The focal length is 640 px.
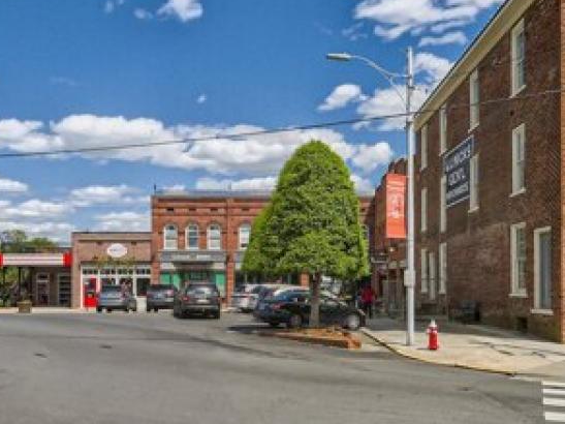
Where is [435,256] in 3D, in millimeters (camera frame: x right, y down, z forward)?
(7752, 2322, 32339)

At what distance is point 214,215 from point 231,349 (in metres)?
38.0

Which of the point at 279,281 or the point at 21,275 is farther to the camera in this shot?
the point at 21,275

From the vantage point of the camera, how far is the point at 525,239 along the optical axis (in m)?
21.1

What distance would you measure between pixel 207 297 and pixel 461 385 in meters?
21.0

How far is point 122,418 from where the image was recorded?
8417 mm

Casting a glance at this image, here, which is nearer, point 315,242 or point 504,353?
point 504,353

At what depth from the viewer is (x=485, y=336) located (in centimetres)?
1995

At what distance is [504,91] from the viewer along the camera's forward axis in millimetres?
22761

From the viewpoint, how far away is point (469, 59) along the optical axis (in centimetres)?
2634

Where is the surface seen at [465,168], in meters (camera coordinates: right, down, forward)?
(7.73, -1.81, 27.14)

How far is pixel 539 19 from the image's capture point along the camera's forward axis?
2001 cm

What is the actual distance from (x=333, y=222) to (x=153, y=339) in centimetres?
672

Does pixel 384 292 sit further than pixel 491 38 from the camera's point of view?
Yes

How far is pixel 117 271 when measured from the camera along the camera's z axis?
55856mm

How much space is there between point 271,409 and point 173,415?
1418 mm

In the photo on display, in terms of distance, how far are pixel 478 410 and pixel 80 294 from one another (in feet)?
169

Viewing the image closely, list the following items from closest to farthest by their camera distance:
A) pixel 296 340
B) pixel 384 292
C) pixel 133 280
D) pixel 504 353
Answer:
pixel 504 353 < pixel 296 340 < pixel 384 292 < pixel 133 280

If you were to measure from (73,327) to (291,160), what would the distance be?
36.8 ft

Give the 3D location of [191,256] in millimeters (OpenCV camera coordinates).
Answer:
(-7598, 3856, 53966)

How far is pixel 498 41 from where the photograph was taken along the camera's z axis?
23.6 meters

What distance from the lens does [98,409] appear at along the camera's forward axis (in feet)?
29.6

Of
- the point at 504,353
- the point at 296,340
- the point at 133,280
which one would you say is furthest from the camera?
the point at 133,280
